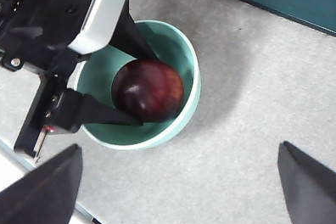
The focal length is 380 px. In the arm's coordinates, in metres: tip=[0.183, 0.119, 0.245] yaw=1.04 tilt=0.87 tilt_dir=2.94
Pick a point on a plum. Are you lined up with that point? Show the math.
Plum: pixel (148, 88)
Spot straight below the gripper: (276, 210)
Gap right in the image ≈ -0.084 m
Gap up in the image ≈ 0.089 m
Image right, in the arm's axes = (cos(yaw), sin(yaw)) = (cos(1.04), sin(1.04)) = (0.506, 0.862)
Image up, in the arm's axes = (-sin(yaw), cos(yaw)) = (-0.862, 0.506)
Move = gap right × image right + gap up × image up = -0.084 × (0.506, 0.862) + 0.089 × (-0.862, 0.506) = (-0.119, -0.027) m
Goal = tip + move = (0.183, 0.119) + (-0.119, -0.027) = (0.064, 0.092) m
Length of the move = √((-0.119)² + (-0.027)²) = 0.122 m
Lined up (within 0.02 m)? 0.122 ≥ 0.02, so no
